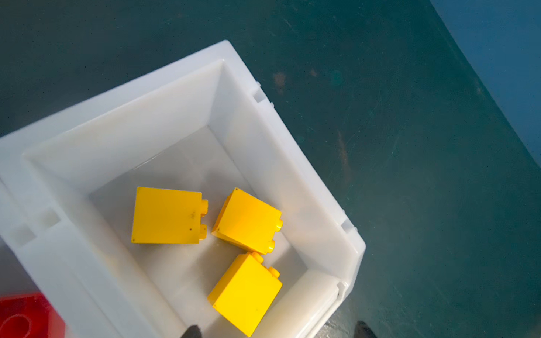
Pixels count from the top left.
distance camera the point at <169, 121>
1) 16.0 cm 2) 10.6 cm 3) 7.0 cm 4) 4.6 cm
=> 1
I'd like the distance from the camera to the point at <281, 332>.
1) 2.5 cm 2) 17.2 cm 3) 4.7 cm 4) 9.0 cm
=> 2
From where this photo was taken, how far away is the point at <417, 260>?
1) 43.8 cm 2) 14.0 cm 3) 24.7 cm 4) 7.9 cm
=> 3
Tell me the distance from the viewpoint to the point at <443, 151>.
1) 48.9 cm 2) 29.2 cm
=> 2
